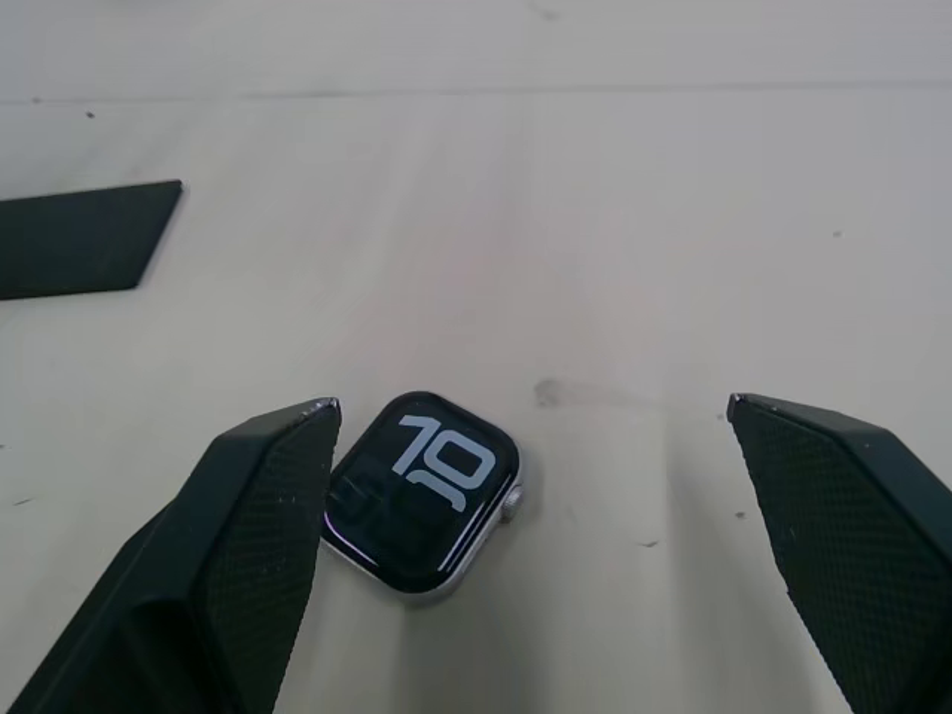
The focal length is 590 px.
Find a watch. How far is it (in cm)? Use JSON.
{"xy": [427, 482], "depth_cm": 12.0}
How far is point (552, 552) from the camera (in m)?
0.118
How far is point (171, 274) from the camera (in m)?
0.189
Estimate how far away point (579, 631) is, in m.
0.108
